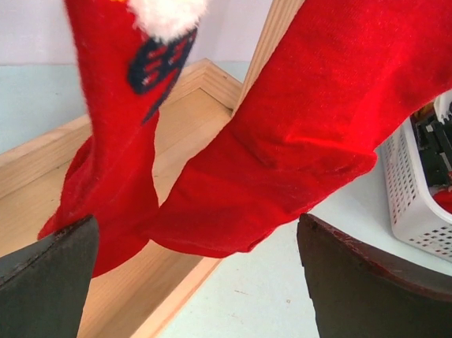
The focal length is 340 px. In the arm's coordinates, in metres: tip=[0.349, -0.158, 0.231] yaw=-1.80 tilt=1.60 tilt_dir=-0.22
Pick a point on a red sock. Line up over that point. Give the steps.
Red sock: at (379, 48)
Going straight down, the gripper lands at: (144, 337)
Offset right in the picture ≈ 0.032 m
Offset up in the picture ≈ 0.009 m
Picture right, in the arm's axes = (cos(yaw), sin(yaw)) = (cos(-1.80), sin(-1.80)) = (-0.227, -0.974)
Picture up, in the arm's axes = (-sin(yaw), cos(yaw)) = (0.974, -0.227)
Move = offset right × picture right + offset up × picture up = 0.032 × (-0.227, -0.974) + 0.009 × (0.974, -0.227) = (0.002, -0.033) m
Target = tip + move = (0.349, -0.158) + (0.002, -0.033) = (0.351, -0.191) m
Distance to move = √(0.002² + (-0.033)²) = 0.033 m
Lined up before moving (within 0.02 m)? 0.033 ≥ 0.02, so no
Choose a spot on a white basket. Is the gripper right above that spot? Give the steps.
White basket: at (428, 228)
Going straight down, the gripper lands at: (144, 337)
Offset right in the picture ≈ 0.349 m
Offset up in the picture ≈ 0.157 m
Picture right, in the arm's axes = (cos(yaw), sin(yaw)) = (cos(-1.80), sin(-1.80)) = (-0.227, -0.974)
Picture up, in the arm's axes = (-sin(yaw), cos(yaw)) = (0.974, -0.227)
Move = offset right × picture right + offset up × picture up = 0.349 × (-0.227, -0.974) + 0.157 × (0.974, -0.227) = (0.074, -0.376) m
Target = tip + move = (0.349, -0.158) + (0.074, -0.376) = (0.423, -0.534) m
Distance to move = √(0.074² + (-0.376)²) = 0.383 m
Lined up (within 0.02 m)? 0.383 ≥ 0.02, so no
